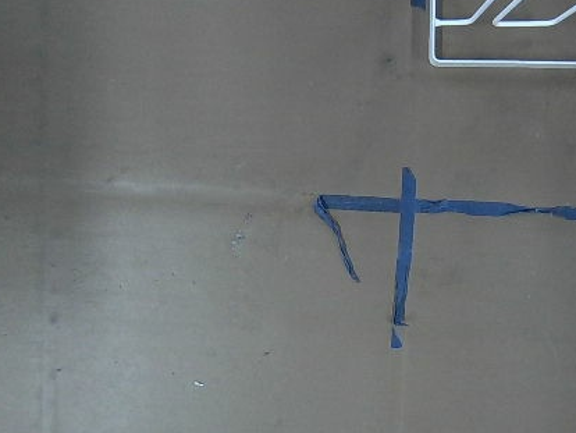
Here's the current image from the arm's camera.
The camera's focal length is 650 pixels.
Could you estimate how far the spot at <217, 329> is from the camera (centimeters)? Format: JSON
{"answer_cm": 46.3}
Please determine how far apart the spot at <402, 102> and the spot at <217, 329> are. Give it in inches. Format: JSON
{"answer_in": 8.1}
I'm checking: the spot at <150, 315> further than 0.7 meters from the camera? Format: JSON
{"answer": false}
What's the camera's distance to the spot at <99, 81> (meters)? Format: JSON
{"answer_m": 0.463}
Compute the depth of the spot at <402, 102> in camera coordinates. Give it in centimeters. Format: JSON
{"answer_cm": 45.0}
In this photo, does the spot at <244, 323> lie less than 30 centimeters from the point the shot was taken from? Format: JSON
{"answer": false}
